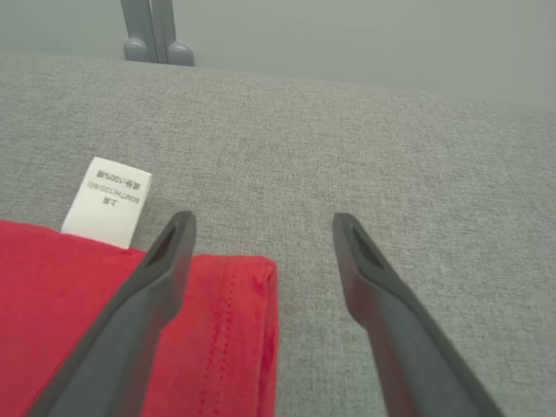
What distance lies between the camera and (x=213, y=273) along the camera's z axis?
0.127 m

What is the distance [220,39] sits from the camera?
0.495 metres

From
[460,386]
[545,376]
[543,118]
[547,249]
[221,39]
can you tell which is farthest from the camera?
[221,39]

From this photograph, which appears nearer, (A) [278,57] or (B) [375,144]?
(B) [375,144]

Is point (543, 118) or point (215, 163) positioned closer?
point (215, 163)

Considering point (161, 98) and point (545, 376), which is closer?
point (545, 376)

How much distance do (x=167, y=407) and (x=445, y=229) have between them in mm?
141

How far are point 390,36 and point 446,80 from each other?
0.120m

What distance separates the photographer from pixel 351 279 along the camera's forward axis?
0.291ft

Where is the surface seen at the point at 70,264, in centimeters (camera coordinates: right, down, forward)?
(-7.8, 2.1, 12.5)

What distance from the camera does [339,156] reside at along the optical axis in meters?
0.194

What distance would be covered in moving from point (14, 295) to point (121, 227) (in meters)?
0.043

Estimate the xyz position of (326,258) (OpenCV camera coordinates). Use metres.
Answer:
(0.020, 0.021, 0.149)

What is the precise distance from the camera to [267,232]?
0.502ft

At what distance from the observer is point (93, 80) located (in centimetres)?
21.3

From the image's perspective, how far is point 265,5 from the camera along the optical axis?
1.490 ft

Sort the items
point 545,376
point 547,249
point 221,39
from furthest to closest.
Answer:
point 221,39
point 547,249
point 545,376

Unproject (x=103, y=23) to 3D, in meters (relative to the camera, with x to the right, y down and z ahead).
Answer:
(-0.261, -0.277, 0.479)

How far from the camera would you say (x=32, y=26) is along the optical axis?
0.481 m

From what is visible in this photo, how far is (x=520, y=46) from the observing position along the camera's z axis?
0.486m

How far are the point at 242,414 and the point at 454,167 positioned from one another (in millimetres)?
171

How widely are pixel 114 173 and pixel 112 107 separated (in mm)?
88

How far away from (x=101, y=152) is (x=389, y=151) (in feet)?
0.519
